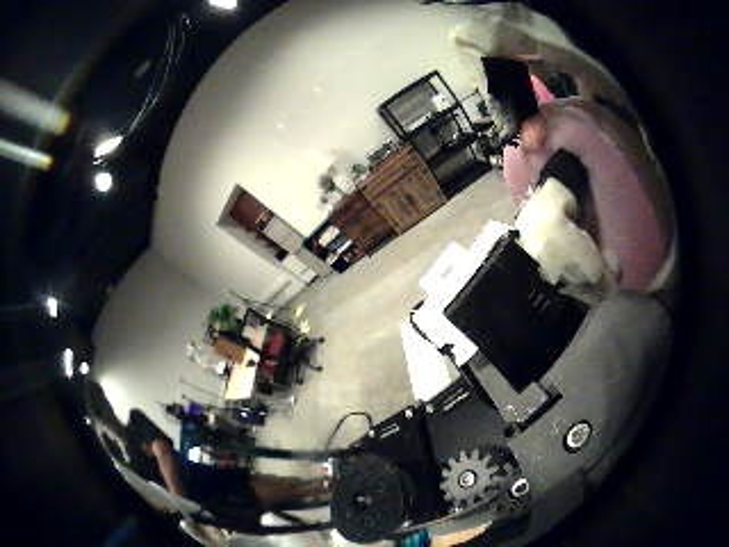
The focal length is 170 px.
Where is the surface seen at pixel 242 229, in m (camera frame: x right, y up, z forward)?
(-2.261, 0.748, 2.742)

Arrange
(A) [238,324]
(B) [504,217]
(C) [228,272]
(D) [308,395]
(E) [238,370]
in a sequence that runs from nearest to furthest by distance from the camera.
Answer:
(B) [504,217] < (D) [308,395] < (E) [238,370] < (A) [238,324] < (C) [228,272]

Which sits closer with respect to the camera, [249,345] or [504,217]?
[504,217]

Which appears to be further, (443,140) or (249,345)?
(443,140)

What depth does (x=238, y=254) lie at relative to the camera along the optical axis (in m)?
2.773

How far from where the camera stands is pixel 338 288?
103.88 inches

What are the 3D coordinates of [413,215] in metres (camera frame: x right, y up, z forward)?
(0.633, 0.687, 2.093)

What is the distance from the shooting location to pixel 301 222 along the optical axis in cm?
244.4

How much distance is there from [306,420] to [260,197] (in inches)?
116.04

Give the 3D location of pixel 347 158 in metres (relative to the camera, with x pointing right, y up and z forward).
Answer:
(-0.208, 1.402, 1.935)

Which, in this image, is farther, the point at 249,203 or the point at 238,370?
the point at 249,203

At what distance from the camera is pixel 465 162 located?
199.1 centimetres

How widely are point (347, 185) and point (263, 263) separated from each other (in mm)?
2121

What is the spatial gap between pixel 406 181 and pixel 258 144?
1.965 metres

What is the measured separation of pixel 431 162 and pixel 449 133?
2.001 feet

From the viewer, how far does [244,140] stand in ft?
5.272

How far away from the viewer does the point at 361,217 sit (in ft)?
7.234

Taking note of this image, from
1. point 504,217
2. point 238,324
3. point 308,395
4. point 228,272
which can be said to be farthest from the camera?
point 228,272

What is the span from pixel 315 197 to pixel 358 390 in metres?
2.353

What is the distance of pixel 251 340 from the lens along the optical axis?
200.5cm

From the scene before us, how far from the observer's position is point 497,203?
139.2 cm

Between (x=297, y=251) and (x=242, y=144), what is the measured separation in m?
1.839

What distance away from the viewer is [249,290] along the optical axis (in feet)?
11.129
